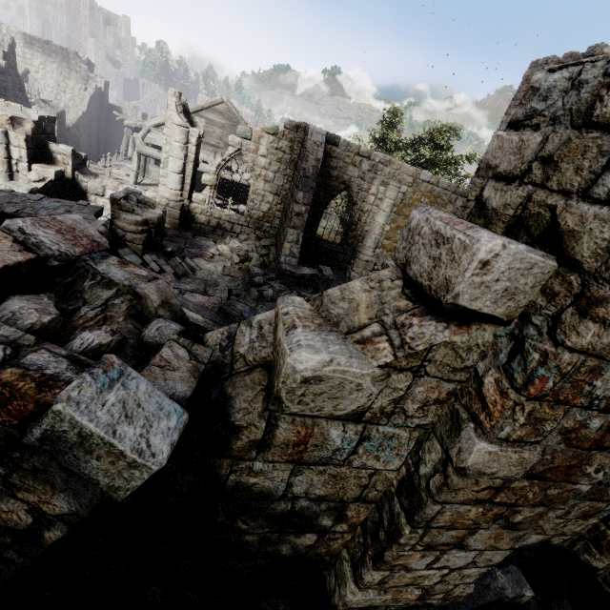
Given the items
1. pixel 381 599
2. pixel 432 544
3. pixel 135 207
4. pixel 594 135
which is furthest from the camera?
pixel 135 207

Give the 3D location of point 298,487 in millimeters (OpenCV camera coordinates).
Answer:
(-48, 1404, 2346)

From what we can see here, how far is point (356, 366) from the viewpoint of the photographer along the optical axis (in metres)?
1.79

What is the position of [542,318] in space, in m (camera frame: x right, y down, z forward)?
(1.26, 0.07, 1.62)

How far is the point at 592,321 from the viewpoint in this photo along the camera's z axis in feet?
4.68

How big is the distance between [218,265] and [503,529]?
11.7 m

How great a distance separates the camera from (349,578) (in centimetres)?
274

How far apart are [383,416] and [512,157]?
192 centimetres

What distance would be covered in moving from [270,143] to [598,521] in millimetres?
15070

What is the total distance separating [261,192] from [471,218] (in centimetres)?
1371

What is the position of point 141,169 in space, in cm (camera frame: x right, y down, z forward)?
(-1069, -889, 1995)

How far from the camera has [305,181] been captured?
39.7 feet

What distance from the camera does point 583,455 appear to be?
6.65ft

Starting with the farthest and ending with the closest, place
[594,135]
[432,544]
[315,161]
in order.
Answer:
1. [315,161]
2. [432,544]
3. [594,135]

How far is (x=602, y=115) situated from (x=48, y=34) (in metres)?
116

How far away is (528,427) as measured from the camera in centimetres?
177

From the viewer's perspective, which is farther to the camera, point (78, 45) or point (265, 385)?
point (78, 45)

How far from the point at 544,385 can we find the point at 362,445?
119 cm

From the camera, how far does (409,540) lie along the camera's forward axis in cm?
230

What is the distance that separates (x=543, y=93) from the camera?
75.1 inches

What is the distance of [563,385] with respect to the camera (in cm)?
162

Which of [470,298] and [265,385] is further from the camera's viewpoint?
[265,385]

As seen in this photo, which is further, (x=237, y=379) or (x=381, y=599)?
(x=381, y=599)
